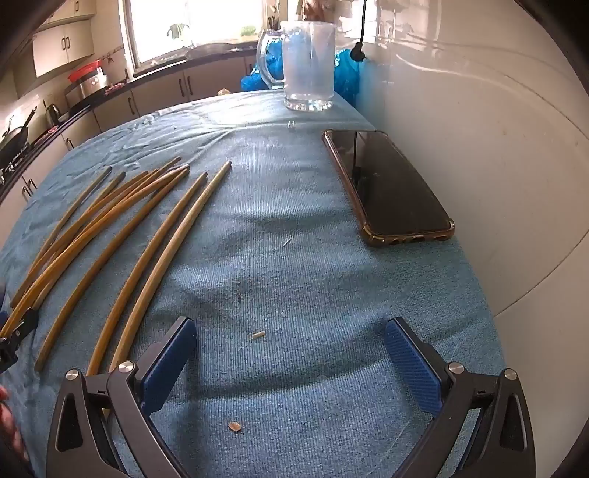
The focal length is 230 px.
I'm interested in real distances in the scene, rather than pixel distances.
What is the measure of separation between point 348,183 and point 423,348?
13.6 cm

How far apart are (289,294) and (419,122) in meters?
0.370

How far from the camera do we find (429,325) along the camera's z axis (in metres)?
0.107

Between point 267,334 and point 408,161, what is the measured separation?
199 mm

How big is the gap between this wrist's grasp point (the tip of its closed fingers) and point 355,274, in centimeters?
4.5

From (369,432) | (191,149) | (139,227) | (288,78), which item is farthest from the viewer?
(288,78)

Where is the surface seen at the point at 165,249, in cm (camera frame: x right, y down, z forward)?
(-8.5, -0.3, 13.7)

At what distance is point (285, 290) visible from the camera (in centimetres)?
12.5

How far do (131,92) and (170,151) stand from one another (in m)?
1.360

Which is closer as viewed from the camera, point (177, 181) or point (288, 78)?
point (177, 181)

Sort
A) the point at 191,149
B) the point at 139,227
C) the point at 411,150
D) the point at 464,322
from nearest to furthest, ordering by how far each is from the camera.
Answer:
the point at 464,322
the point at 139,227
the point at 191,149
the point at 411,150

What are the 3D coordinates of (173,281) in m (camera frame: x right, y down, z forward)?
(-0.074, 0.017, 0.128)

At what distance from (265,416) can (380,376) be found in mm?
58

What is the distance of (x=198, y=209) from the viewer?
16.1cm

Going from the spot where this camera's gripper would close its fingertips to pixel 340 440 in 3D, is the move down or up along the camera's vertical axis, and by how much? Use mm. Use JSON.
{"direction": "down", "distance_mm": 48}

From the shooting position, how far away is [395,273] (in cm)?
13.0

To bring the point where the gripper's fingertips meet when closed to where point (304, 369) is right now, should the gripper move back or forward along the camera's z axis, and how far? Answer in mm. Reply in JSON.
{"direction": "back", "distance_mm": 31}

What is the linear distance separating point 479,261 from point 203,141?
0.384 metres

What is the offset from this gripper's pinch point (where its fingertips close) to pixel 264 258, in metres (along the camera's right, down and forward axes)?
(-0.017, -0.034, 0.009)

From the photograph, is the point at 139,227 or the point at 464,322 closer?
the point at 464,322

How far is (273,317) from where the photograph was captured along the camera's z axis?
0.380 ft

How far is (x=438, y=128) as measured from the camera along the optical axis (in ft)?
0.817

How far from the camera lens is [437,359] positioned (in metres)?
0.068

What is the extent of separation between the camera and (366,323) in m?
0.112

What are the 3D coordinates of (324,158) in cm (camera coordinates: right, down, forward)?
(3.3, -9.3, 20.5)

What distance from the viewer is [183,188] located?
0.598 ft

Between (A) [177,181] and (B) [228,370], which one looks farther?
(A) [177,181]
